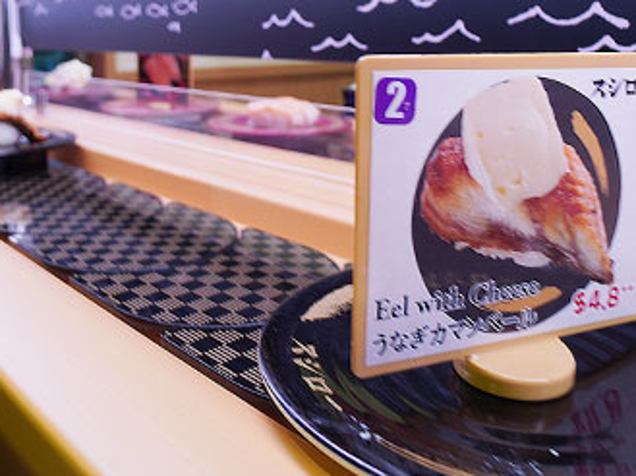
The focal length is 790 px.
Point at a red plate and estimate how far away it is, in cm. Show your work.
Location: (254, 130)
Opposite edges: (207, 126), (350, 126)
Span in pixels = 350 - 207 = 143 px
Real span: about 14.4 cm
Distance from the camera = focal length * real span / span in pixels = 790 * 14.4 / 143 = 79.6 cm
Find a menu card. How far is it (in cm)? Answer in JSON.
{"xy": [499, 200], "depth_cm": 28.6}
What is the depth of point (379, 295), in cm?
26.8
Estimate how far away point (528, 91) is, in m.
0.287
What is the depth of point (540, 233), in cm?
29.3
